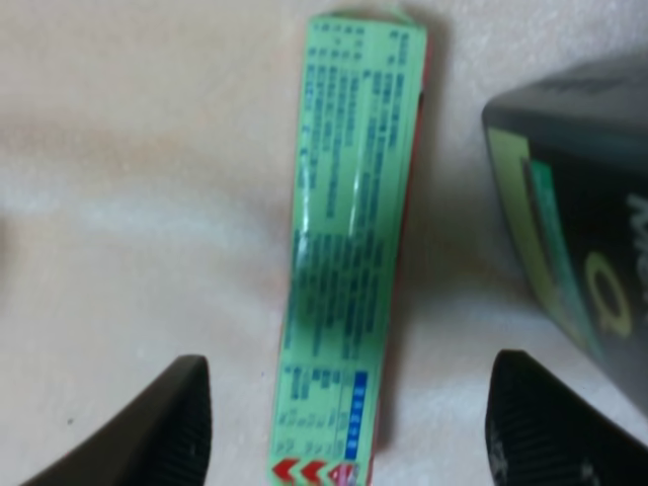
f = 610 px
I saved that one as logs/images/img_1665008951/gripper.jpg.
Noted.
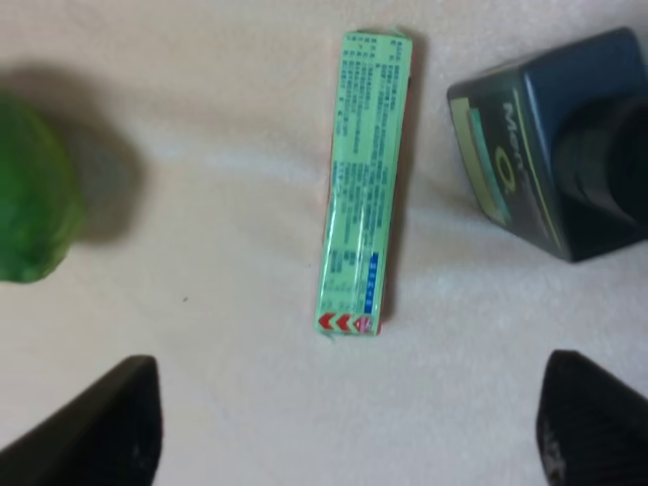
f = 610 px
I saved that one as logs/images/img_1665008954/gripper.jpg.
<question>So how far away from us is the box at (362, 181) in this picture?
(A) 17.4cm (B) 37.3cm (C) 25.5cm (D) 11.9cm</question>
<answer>(C) 25.5cm</answer>
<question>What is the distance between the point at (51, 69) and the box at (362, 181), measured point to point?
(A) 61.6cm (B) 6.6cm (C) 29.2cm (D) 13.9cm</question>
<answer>(D) 13.9cm</answer>
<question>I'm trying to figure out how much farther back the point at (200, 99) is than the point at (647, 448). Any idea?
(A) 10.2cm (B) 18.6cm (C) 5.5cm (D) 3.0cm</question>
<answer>(B) 18.6cm</answer>
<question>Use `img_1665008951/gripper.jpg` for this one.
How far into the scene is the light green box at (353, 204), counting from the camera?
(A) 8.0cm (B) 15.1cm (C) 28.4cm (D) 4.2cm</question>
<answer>(B) 15.1cm</answer>
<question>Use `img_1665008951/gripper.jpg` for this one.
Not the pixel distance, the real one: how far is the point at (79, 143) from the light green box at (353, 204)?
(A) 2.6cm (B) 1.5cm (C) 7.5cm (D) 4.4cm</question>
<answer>(C) 7.5cm</answer>
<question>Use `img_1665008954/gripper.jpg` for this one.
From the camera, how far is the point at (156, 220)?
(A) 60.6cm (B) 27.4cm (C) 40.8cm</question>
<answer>(B) 27.4cm</answer>
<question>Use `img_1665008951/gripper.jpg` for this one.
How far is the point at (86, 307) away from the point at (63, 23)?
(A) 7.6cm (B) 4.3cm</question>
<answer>(A) 7.6cm</answer>
